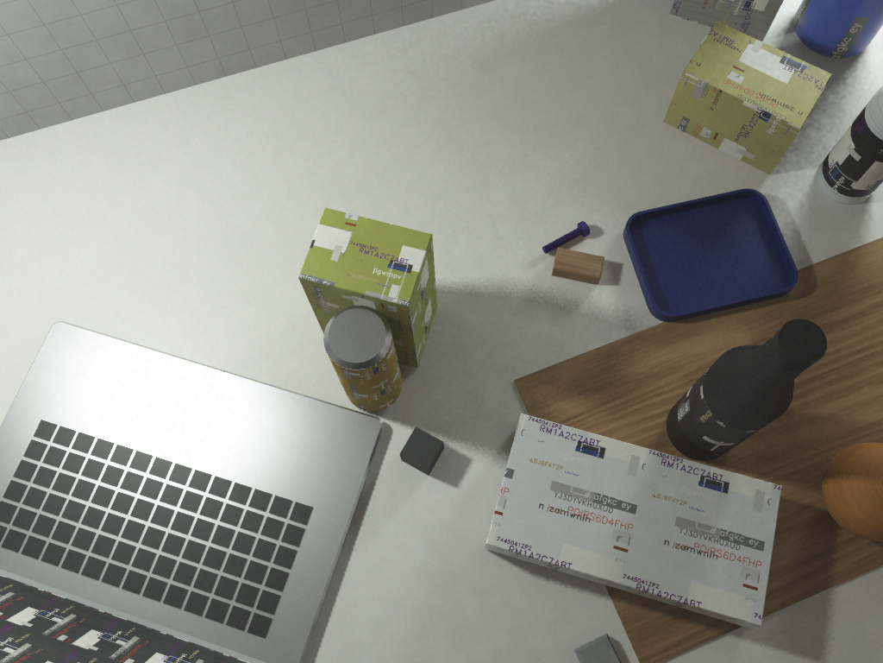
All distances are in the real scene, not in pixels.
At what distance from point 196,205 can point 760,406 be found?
0.57 meters

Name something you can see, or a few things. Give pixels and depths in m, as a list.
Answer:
- bottle [743,391]: 0.567 m
- box [745,97]: 0.753 m

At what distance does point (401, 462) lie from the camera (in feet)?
2.36

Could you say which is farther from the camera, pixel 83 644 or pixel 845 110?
pixel 845 110

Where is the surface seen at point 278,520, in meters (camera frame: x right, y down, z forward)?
(-0.140, 0.162, 0.692)

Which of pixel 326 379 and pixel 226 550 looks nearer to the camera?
pixel 226 550

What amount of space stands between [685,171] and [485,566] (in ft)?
1.44

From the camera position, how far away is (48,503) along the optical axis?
27.57 inches

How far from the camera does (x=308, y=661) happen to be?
0.66 metres

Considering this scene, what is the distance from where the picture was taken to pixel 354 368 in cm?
61.4

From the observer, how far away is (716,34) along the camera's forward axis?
0.78 meters

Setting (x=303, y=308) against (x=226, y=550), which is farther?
(x=303, y=308)

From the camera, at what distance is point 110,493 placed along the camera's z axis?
0.70 m

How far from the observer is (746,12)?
84.5 cm

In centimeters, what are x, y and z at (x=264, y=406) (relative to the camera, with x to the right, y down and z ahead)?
(-16.1, 6.8, 72.8)

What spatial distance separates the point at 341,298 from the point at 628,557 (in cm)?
31.0

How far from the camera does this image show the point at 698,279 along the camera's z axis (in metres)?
0.77

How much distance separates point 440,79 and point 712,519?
0.52m
